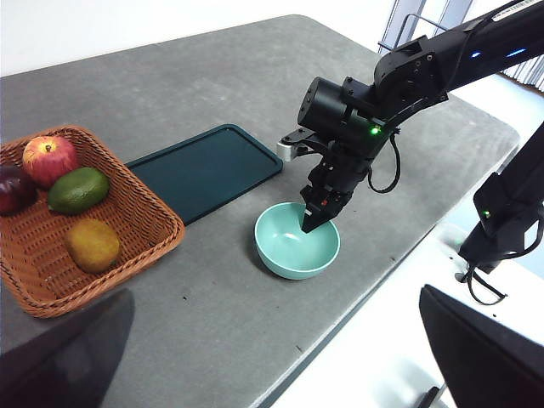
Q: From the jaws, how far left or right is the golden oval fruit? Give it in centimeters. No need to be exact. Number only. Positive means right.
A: -23
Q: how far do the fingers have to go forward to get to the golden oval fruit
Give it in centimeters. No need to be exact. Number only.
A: 32
